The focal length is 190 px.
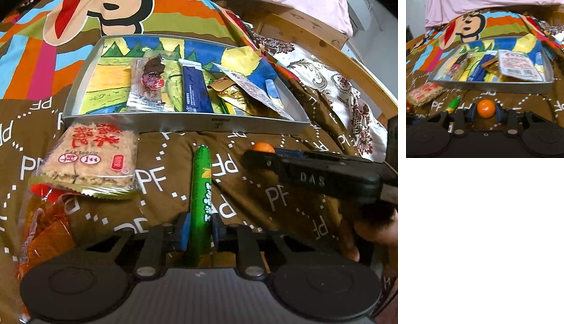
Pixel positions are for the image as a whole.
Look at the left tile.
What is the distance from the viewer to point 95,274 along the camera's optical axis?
5.1cm

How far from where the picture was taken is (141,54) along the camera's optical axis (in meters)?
0.289

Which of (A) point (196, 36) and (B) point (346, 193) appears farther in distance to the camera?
(A) point (196, 36)

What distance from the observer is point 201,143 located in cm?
20.6

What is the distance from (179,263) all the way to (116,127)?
14.2cm

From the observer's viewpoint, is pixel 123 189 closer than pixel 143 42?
Yes

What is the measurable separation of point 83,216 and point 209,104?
0.211 m

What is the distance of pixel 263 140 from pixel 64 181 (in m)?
0.235

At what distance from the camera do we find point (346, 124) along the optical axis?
0.301m

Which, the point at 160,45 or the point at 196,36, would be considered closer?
the point at 160,45

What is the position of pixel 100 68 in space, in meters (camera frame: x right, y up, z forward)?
(-0.171, 0.179, 0.244)

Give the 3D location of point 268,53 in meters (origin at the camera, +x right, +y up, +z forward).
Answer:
(0.197, 0.348, 0.429)

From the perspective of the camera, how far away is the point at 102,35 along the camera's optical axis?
0.268m

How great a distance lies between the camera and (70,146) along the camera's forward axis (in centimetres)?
12.0

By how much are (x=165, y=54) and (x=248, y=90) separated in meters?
0.181

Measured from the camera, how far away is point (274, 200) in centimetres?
18.9

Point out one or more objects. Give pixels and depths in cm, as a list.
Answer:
- green stick (202,189): 16.4 cm

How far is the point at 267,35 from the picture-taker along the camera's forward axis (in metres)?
0.572
